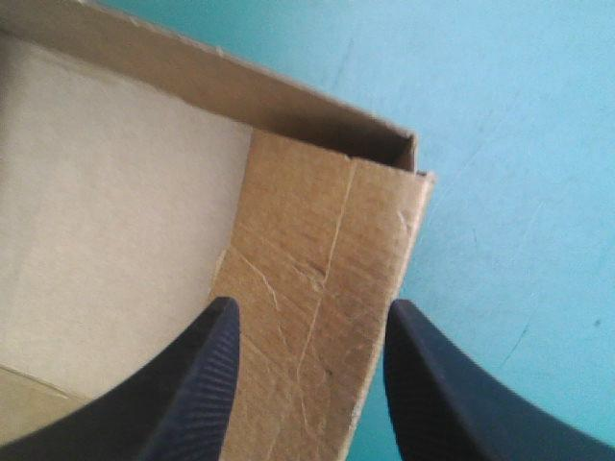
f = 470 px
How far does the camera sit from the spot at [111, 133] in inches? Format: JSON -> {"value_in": 9.6}
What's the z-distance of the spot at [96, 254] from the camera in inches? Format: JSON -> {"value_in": 10.0}
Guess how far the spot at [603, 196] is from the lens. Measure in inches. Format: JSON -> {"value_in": 9.6}
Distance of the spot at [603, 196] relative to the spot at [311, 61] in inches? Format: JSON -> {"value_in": 6.4}
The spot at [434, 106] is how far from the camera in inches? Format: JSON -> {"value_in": 9.6}
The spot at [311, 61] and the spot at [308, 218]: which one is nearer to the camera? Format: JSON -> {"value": "spot at [308, 218]"}
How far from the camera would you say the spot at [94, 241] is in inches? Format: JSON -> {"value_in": 9.9}
